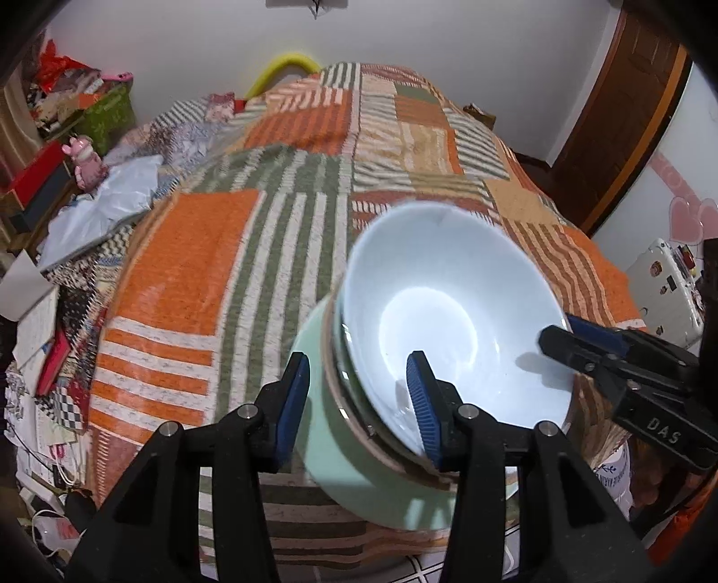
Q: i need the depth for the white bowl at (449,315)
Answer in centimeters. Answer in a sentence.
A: The camera sees the white bowl at (449,315) at a depth of 16.0 cm.
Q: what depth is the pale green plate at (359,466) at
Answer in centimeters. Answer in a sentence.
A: From the viewpoint of this photo, the pale green plate at (359,466) is 13.3 cm away.
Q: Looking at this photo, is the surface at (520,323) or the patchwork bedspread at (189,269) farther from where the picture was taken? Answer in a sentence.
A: When the surface at (520,323) and the patchwork bedspread at (189,269) are compared by camera distance, the farther is the patchwork bedspread at (189,269).
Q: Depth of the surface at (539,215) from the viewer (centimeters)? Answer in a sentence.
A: The surface at (539,215) sits 34.5 cm from the camera.
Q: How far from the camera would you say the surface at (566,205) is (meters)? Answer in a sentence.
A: The surface at (566,205) is at a depth of 1.634 m.
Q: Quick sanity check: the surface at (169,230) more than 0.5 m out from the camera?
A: no
